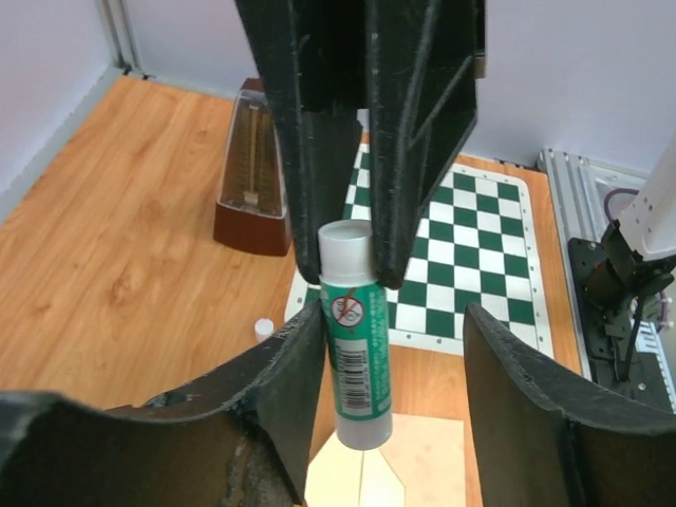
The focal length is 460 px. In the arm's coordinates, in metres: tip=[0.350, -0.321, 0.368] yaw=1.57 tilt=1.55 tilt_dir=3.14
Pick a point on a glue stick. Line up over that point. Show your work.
Glue stick: pixel (355, 300)
Where the gripper would land: (394, 311)
Offset right in the image ≈ -0.014 m
Offset up in the image ≈ -0.009 m, after correcting for the viewing angle (in raw pixels, the point is above the landing spot)
Image right, in the arm's axes = (cos(yaw), sin(yaw)) = (cos(1.57), sin(1.57)) = (0.001, 1.000)
Image up, in the arm's axes = (-sin(yaw), cos(yaw)) = (-1.000, 0.001)
Move = offset right × image right + offset up × image up = -0.014 × (0.001, 1.000) + (-0.009) × (-1.000, 0.001) = (0.009, -0.014) m
New position = tip + move = (0.350, -0.321) + (0.009, -0.014) = (0.359, -0.335) m
Distance to move = √(0.009² + (-0.014)²) = 0.017 m
Already lined up (within 0.02 m)? 0.017 < 0.02, so yes
